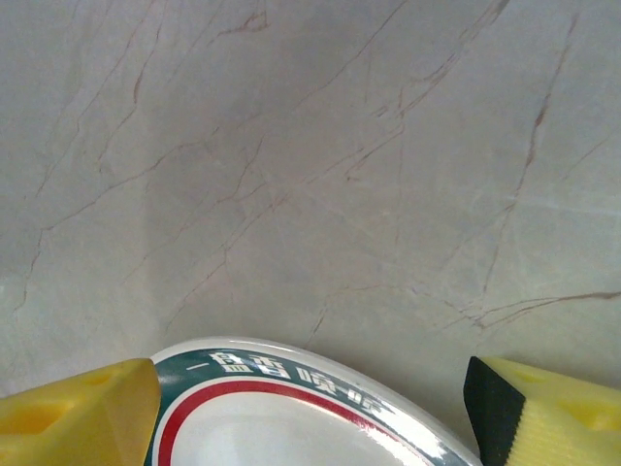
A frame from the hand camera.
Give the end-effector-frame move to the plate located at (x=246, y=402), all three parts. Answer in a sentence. Along the gripper's own axes, the plate is offset from the fingertips by 2.1cm left, 3.4cm down and 2.1cm forward.
